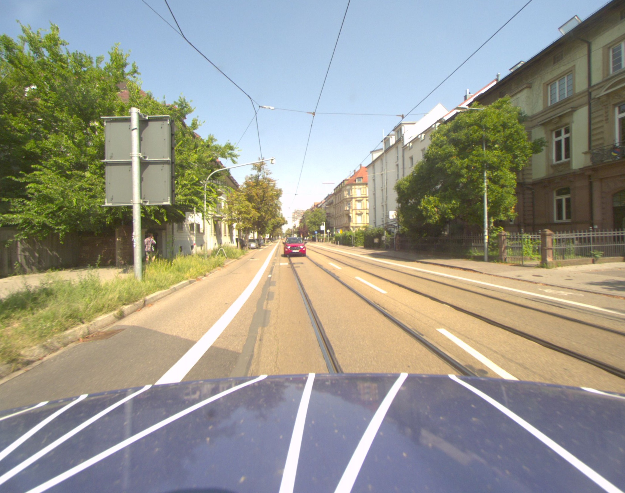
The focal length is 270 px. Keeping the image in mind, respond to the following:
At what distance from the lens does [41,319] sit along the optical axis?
4.76 meters

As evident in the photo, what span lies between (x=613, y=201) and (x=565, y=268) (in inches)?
263

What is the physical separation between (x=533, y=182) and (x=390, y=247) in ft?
46.9

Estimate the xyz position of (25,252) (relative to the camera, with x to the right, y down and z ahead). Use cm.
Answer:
(-1210, 25, 1148)

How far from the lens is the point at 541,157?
18240 mm

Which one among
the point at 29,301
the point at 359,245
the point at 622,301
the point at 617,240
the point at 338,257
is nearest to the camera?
the point at 29,301

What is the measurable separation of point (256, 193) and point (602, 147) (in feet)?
96.3

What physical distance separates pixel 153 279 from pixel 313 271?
21.6 feet

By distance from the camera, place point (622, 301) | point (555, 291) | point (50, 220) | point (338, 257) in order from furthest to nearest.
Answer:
point (338, 257)
point (50, 220)
point (555, 291)
point (622, 301)

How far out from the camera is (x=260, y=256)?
23529 millimetres

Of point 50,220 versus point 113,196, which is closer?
point 113,196

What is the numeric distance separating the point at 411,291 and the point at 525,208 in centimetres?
1627

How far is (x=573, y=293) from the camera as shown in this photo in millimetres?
8683

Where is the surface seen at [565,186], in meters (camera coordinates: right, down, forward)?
(15.67, -3.75, 16.78)

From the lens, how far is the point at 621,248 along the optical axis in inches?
487

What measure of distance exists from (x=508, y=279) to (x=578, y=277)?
7.45 feet

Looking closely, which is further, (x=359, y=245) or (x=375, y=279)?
(x=359, y=245)

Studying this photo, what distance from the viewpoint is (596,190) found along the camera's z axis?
14.9 metres

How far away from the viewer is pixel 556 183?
17.2 metres

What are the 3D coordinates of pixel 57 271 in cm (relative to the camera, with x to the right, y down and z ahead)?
(-1223, 116, 1310)

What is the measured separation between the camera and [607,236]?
1231 cm

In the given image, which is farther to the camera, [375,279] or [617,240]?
[617,240]

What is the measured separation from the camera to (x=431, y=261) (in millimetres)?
19432
